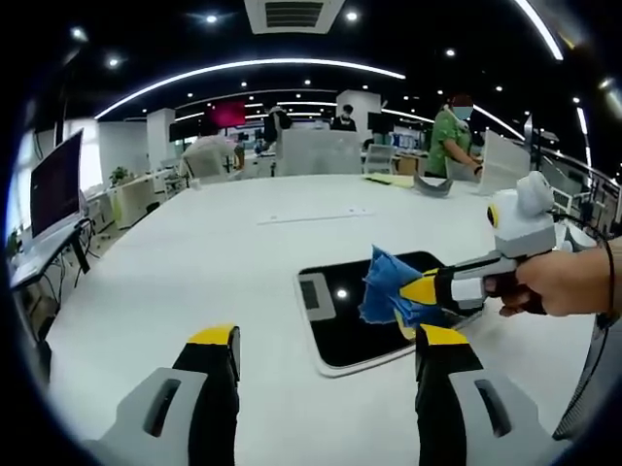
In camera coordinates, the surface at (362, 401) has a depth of 12.7 cm.
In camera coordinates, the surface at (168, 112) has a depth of 377.8 cm.
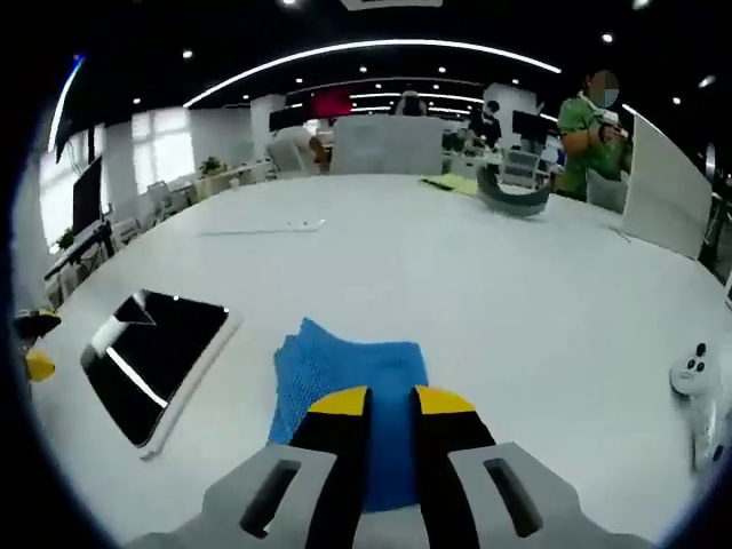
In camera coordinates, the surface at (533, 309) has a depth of 19.8 cm.
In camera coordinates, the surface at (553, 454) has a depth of 8.6 cm.
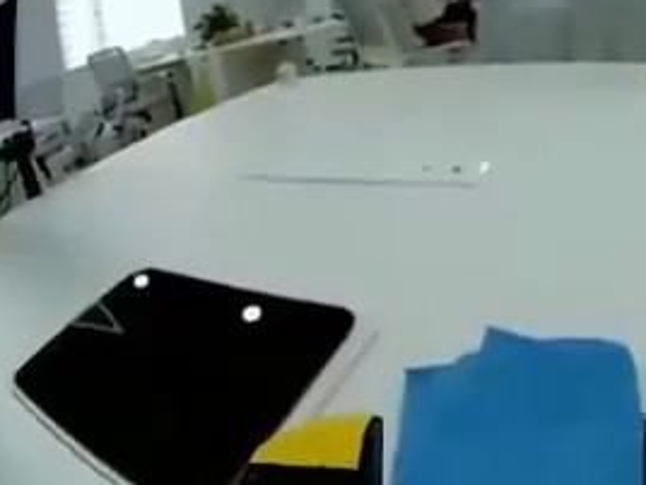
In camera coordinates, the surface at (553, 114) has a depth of 54.9 cm.
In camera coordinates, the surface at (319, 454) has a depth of 9.1 cm.
